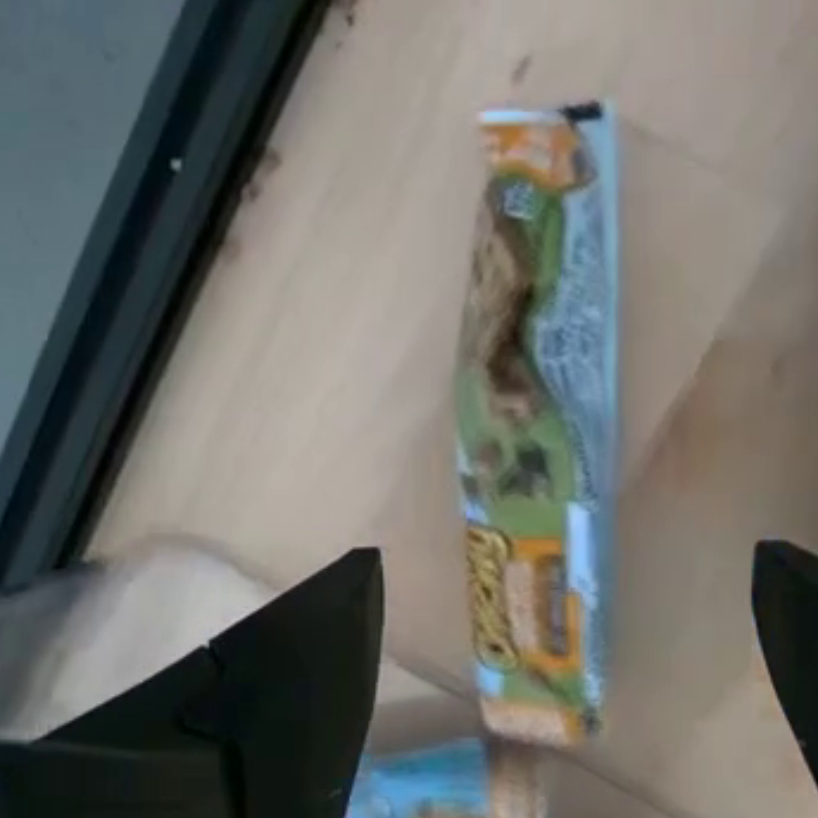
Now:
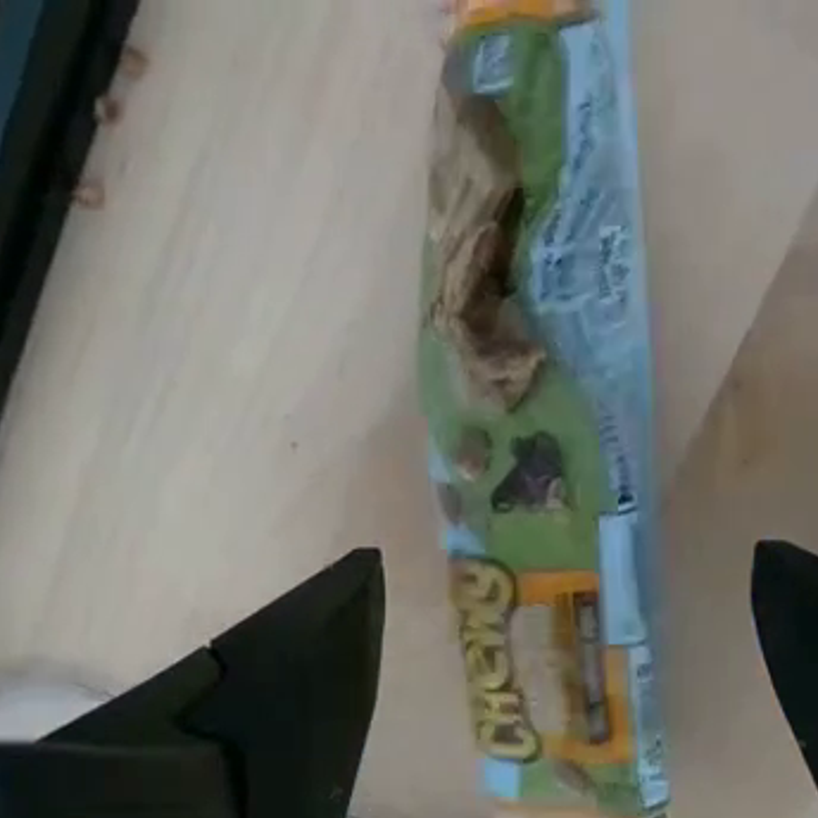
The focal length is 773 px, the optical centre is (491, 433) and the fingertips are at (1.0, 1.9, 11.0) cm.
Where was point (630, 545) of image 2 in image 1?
[588, 527]
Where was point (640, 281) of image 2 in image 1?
[612, 349]
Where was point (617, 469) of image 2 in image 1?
[584, 475]
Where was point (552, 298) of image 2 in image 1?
[549, 355]
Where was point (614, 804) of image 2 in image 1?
[565, 704]
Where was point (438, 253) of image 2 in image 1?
[475, 316]
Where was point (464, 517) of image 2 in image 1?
[478, 498]
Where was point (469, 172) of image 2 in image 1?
[499, 262]
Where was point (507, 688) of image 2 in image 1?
[498, 616]
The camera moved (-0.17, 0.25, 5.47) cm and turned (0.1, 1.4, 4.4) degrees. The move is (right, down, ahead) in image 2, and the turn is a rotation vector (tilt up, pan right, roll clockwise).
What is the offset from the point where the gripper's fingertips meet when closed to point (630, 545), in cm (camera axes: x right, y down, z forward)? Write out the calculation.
Same point in image 1: (588, 527)
Lens distortion: small
Corrected for the turn = (588, 527) rotated by (-0.1, -1.4, -4.4) degrees = (576, 521)
Parallax in x = 576 - 630 = -54 px
Pixels from centre = 576 - 491 = 85 px
Depth = (focal length × move right - pixels from centre × move ahead) / parallax = (773 × (-0.17) - 85 × 5.47) / (-54) = (-131.41 - 464.95) / (-54) = -596.36 / (-54) = 11.0 cm
Right of the camera = (x - centre x) × depth / focal length = (630 - 491) × 11.0 / 773 = 2.0 cm
Down from the camera = (y - centre y) × depth / focal length = (545 - 433) × 11.0 / 773 = 1.6 cm
From the fingertips = (right, down, depth) - fingertips = (2.0, 1.6, 11.0) - (1.0, 1.9, 11.0) = (1.0, -0.3, 0.0) cm
Is that point where the fingertips would close? yes
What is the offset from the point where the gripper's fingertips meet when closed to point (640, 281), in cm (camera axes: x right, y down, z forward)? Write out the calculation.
Same point in image 1: (612, 349)
Lens distortion: small
Corrected for the turn = (612, 349) rotated by (-0.1, -1.4, -4.4) degrees = (586, 342)
Parallax in y = 342 - 281 = 61 px
Pixels from centre = 342 - 433 = -91 px
Depth = (focal length × move down - pixels from centre × move ahead) / parallax = (773 × 0.25 - (-91) × 5.47) / 61 = (193.25 - (-497.77)) / 61 = 691.02 / 61 = 11.3 cm
Right of the camera = (x - centre x) × depth / focal length = (640 - 491) × 11.3 / 773 = 2.2 cm
Down from the camera = (y - centre y) × depth / focal length = (281 - 433) × 11.3 / 773 = -2.2 cm
From the fingertips = (right, down, depth) - fingertips = (2.2, -2.2, 11.3) - (1.0, 1.9, 11.0) = (1.2, -4.1, 0.3) cm
Is that point where the fingertips would close? no
